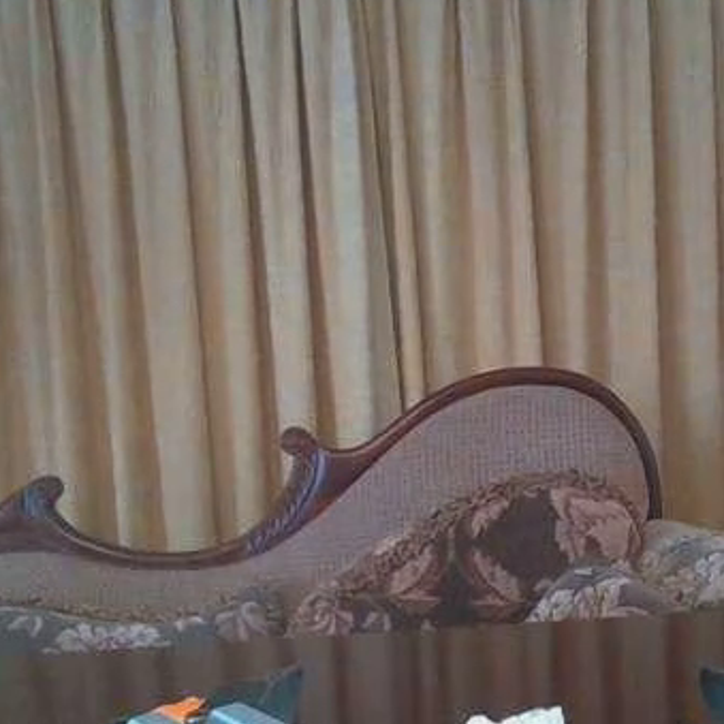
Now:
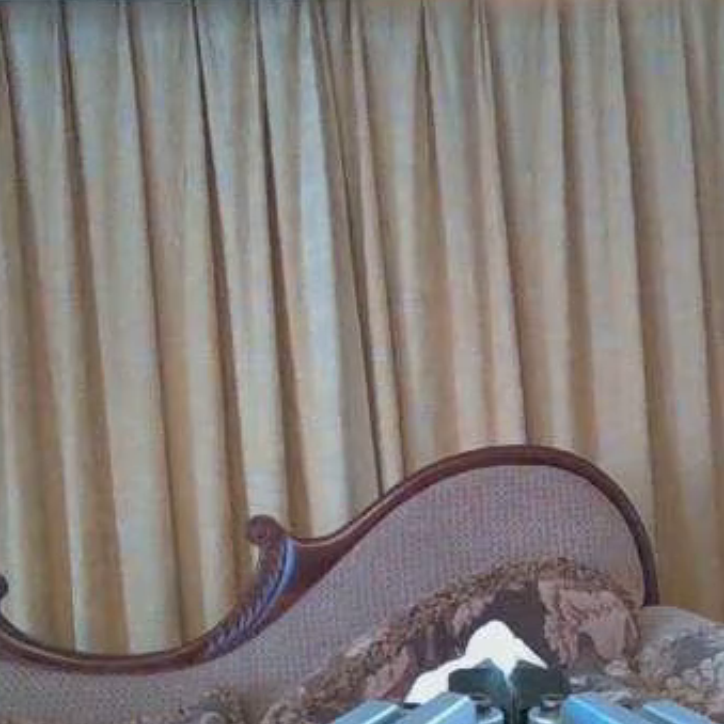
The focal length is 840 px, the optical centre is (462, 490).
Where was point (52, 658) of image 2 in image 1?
[104, 553]
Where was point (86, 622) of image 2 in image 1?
[129, 521]
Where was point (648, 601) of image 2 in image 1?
[652, 514]
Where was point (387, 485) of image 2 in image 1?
[411, 402]
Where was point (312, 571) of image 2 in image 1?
[342, 479]
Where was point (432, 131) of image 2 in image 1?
[460, 59]
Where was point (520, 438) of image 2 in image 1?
[536, 361]
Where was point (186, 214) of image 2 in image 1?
[222, 138]
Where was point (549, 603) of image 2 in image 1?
[561, 509]
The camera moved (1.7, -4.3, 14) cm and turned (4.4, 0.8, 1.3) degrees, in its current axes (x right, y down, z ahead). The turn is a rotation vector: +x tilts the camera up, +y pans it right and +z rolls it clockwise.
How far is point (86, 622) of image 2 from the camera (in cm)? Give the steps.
In image 1: (129, 521)
Lens distortion: small
With the camera's turn undone = (129, 521) rotated by (-4.4, -0.8, -1.3) degrees = (115, 594)
Shift in x = 115 − 86 = 29 px
Pixels from centre = 115 − 462 = -347 px
Depth = (focal length × move right − pixels from centre × move ahead) / shift = (840 × 1.7 − (-347) × 14) / 29 = (1428 − (-4858)) / 29 = 6286 / 29 = 216.8 cm
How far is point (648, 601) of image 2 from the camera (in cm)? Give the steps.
In image 1: (652, 514)
Lens distortion: small
With the camera's turn undone = (652, 514) rotated by (-4.4, -0.8, -1.3) degrees = (642, 574)
Shift in y = 574 − 601 = -27 px
Pixels from centre = 574 − 490 = 84 px
Depth = (focal length × move down − pixels from centre × move ahead) / shift = (840 × (-4.3) − 84 × 14) / (-27) = (-3612 − 1176) / (-27) = -4788 / (-27) = 177.3 cm
